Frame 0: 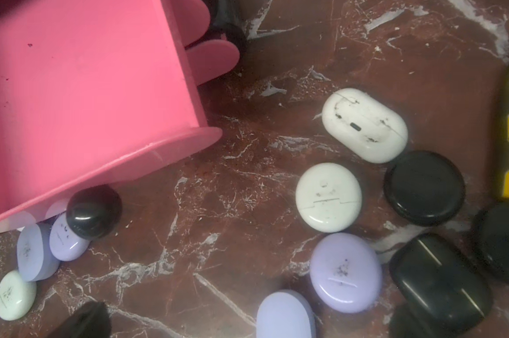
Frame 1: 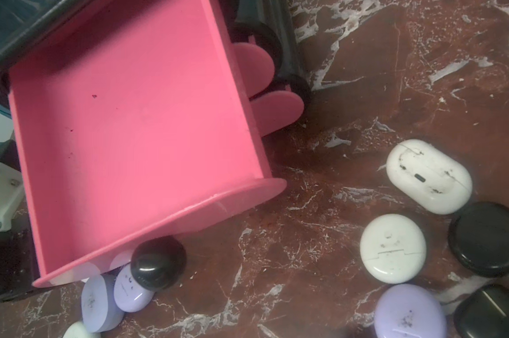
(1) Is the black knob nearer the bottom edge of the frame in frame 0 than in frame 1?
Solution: no
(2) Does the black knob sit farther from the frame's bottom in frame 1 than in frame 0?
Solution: no
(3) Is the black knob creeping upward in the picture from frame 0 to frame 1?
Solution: no
